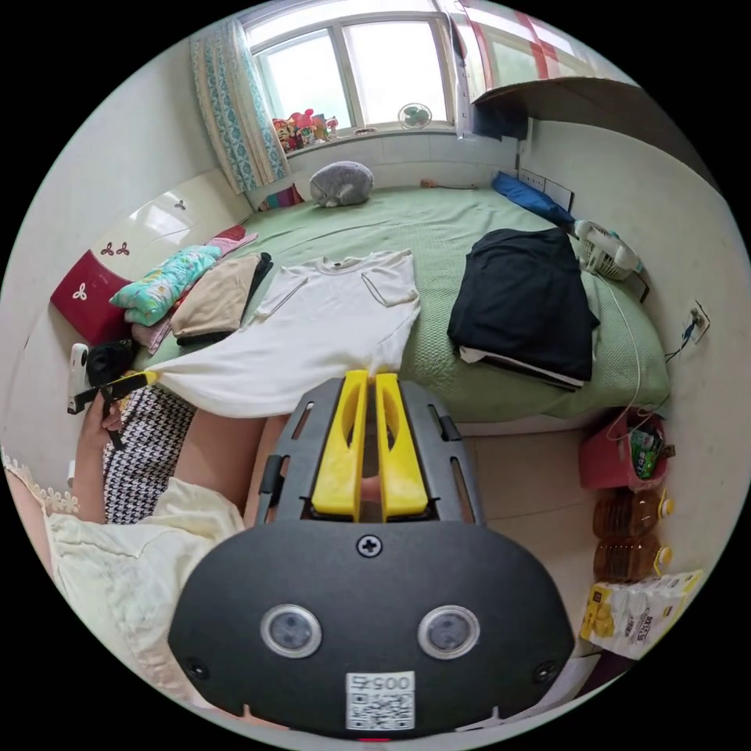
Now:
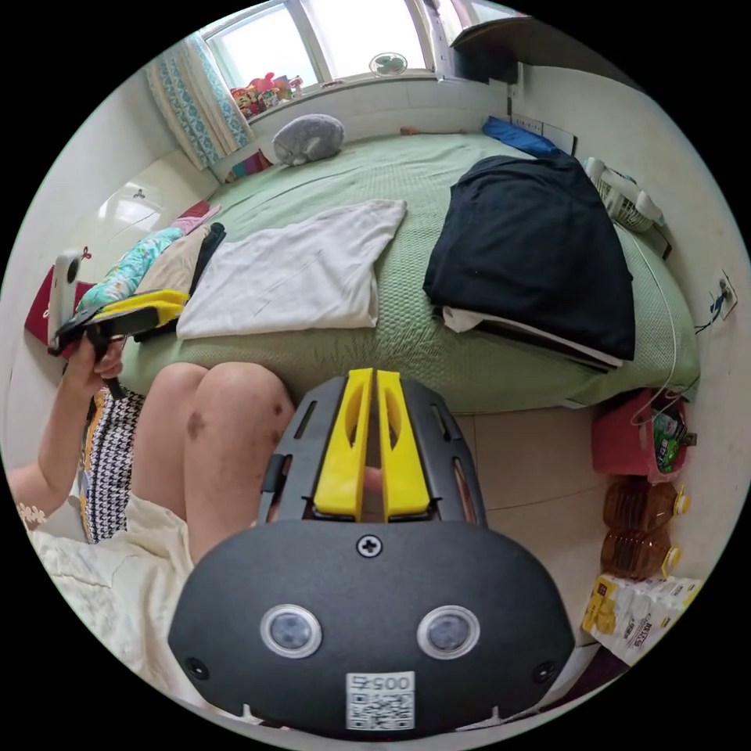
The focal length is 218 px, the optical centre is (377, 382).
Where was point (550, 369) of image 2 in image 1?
[531, 389]
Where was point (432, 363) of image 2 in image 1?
[452, 383]
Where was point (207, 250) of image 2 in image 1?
[259, 276]
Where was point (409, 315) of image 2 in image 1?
[437, 351]
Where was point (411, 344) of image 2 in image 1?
[438, 369]
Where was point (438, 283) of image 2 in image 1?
[458, 331]
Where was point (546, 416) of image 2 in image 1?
[537, 440]
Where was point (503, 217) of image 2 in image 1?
[502, 285]
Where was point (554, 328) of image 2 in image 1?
[531, 361]
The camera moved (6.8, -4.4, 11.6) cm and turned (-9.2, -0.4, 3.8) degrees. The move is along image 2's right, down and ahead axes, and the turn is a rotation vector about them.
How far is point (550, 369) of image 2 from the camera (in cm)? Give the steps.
In image 1: (531, 389)
Lens distortion: too large to triangulate
Depth ≈ 22.4 cm
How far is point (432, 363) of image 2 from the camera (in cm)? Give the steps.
In image 1: (452, 383)
Lens distortion: small
Corrected for the turn = (452, 383) rotated by (9.2, 0.4, -3.8) degrees = (454, 343)
Shift in x = 454 − 432 = 22 px
Pixels from centre = 454 − 377 = 77 px
Depth = (focal length × move right − pixels from centre × move ahead) ÷ shift = (218 × 6.8 − 77 × 11.6) ÷ 22 = (1482.4 − 893.2) ÷ 22 = 589.2 ÷ 22 = 26.8 cm
